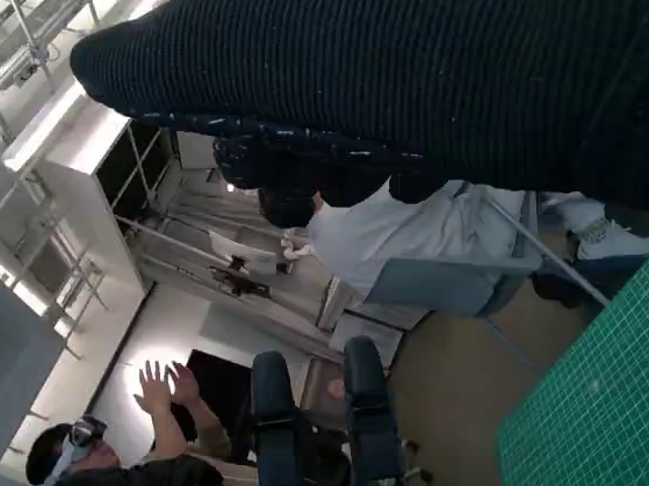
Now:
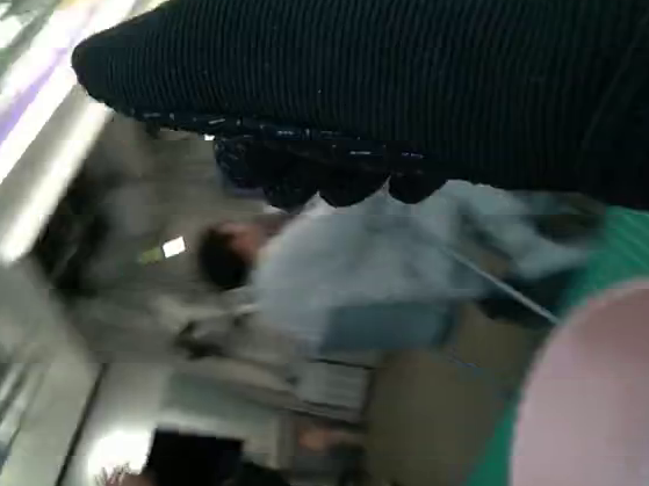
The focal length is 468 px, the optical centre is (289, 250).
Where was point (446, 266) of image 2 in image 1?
[507, 236]
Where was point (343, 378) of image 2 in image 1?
[376, 335]
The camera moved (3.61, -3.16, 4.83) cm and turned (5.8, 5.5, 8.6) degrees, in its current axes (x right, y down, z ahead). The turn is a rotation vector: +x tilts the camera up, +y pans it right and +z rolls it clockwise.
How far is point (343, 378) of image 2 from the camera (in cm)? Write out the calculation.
In image 1: (376, 335)
Lens distortion: small
With the camera's turn undone = (376, 335) rotated by (-5.8, -5.5, -8.6) degrees = (347, 372)
Disparity in y = 372 - 378 = -6 px, too small to triangulate
Depth ≈ 363.7 cm
